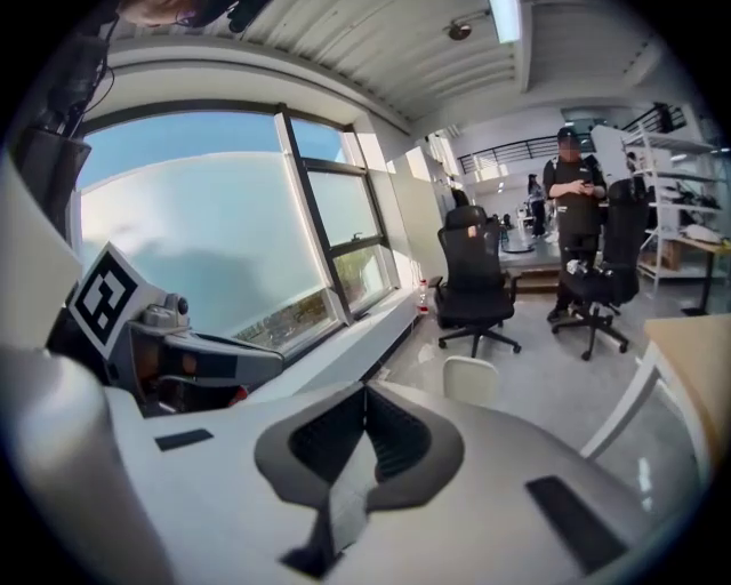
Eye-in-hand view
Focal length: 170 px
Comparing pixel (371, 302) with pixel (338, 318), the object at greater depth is pixel (371, 302).
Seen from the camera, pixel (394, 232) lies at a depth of 1.9 m.
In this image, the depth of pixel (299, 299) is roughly 1.3 m.
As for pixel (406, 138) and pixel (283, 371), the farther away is pixel (406, 138).
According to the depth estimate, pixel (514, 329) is 1.3 m from the camera.
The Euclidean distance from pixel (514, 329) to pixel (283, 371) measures 1.9 m.
